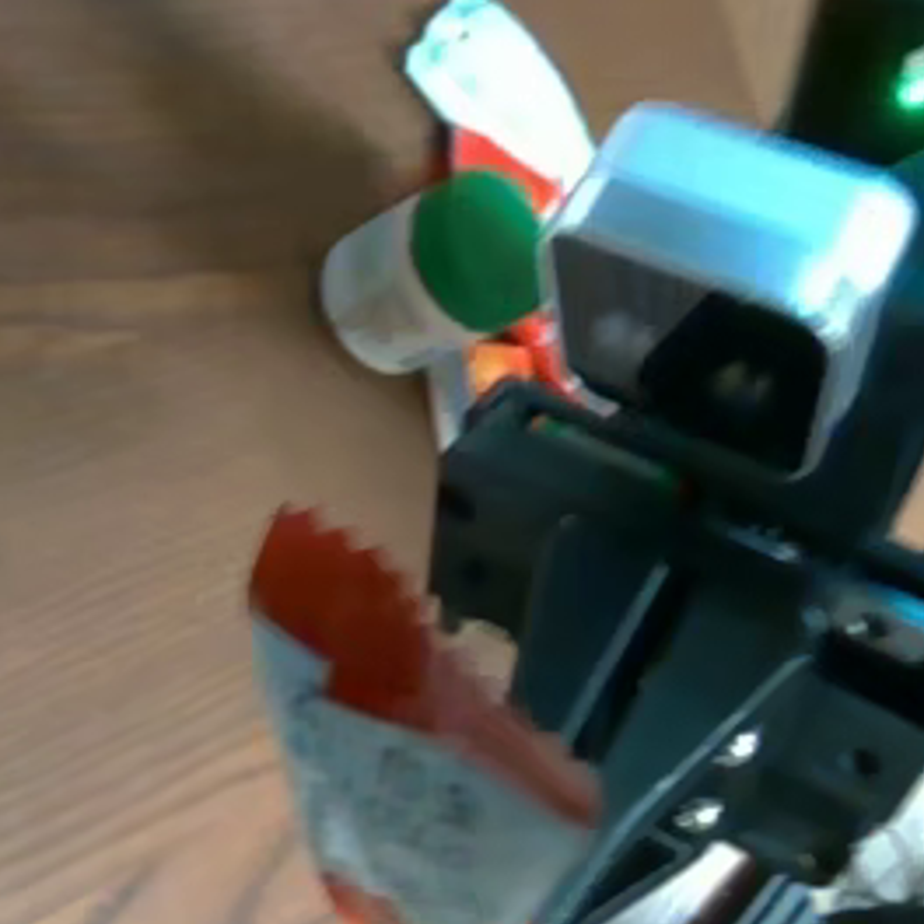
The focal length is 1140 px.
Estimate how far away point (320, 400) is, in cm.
50.1
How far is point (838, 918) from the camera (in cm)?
71.5
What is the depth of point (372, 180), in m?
0.552
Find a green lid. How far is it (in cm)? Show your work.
Location: (470, 211)
Endpoints: (470, 172), (479, 329)
Apparent size = sqrt((479 - 470)^2 + (329 - 172)^2) = 157 px
True size: about 6.6 cm
Depth = focal length * true size / apparent size = 1140 * 6.6 / 157 = 47.9 cm
